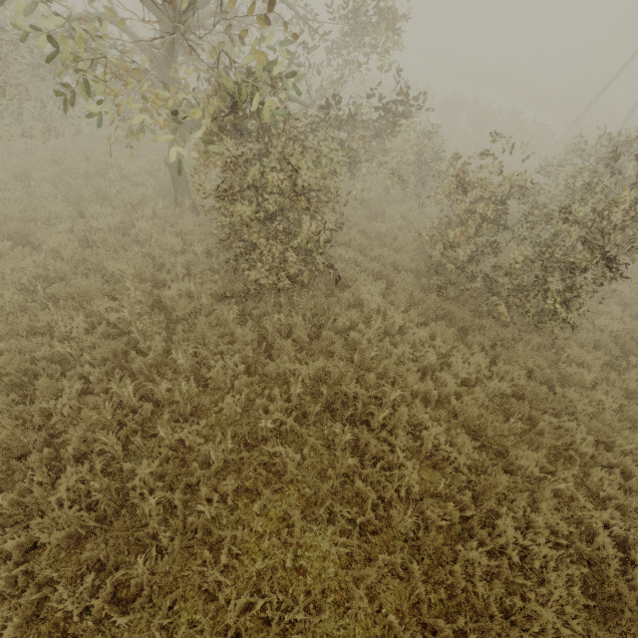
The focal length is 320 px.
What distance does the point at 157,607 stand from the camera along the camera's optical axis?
3672 mm

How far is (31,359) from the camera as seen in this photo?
18.2ft

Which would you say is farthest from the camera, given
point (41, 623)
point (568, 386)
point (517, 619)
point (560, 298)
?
point (568, 386)

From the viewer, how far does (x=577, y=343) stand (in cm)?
760

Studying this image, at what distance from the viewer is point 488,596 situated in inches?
165

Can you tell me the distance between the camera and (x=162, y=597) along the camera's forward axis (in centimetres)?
379

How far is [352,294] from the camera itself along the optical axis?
7883 mm

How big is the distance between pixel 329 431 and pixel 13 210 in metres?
9.24

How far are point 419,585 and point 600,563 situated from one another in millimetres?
2895

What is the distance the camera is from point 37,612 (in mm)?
3572

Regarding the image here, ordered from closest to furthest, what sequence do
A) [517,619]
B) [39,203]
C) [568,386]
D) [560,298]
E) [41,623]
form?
1. [41,623]
2. [517,619]
3. [560,298]
4. [568,386]
5. [39,203]

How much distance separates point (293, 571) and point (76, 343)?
517cm

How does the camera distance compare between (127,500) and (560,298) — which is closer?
(127,500)

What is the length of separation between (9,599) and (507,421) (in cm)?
766

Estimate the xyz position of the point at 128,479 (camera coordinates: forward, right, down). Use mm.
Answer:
(4594, -2749, 2318)

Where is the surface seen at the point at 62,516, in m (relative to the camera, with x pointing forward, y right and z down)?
(3.70, -2.98, 2.30)

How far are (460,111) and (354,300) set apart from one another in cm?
2104

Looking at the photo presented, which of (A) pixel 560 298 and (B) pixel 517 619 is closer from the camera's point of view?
(B) pixel 517 619

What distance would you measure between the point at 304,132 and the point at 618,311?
8.94 metres

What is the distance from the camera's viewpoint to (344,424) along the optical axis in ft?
18.0

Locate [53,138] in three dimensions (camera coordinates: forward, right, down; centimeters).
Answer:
(1077, -897, -611)

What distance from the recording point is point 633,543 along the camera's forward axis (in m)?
4.62

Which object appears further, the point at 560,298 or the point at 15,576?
the point at 560,298
